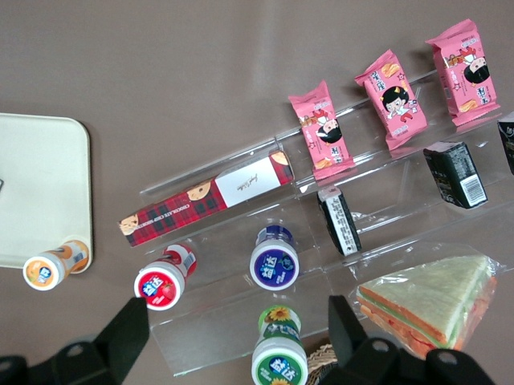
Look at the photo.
### If a laser pointer held at the green-lidded bottle at (278, 353) put its dot on the sandwich, in which direction across the image was it shining, left or right?
right

### To push the green-lidded bottle at (278, 353) away from the sandwich, which side of the green-lidded bottle at (278, 353) does my hand go on, left or right, from the camera's view?
right

